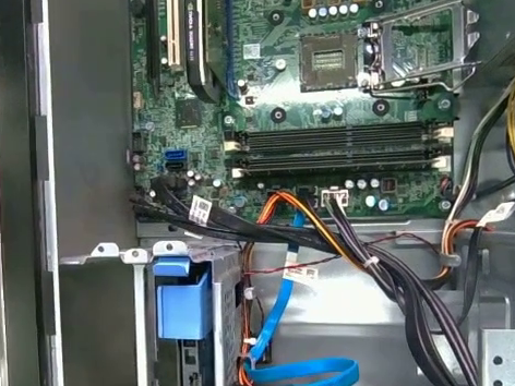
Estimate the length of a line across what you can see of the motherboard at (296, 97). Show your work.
Physical size ≈ 24.4 cm
Edge pixels: (133, 97), (455, 97)
Size in the image = 455 - 133 = 322 px
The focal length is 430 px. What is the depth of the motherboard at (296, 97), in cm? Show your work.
Distance from the camera = focal length × physical size / size in the image = 430 × 24.4 / 322 = 32.6 cm
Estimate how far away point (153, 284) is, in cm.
22.3
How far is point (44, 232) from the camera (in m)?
0.21
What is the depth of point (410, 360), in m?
0.34
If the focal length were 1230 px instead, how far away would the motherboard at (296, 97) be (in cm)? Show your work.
Distance from the camera = focal length × physical size / size in the image = 1230 × 24.4 / 322 = 93.2 cm
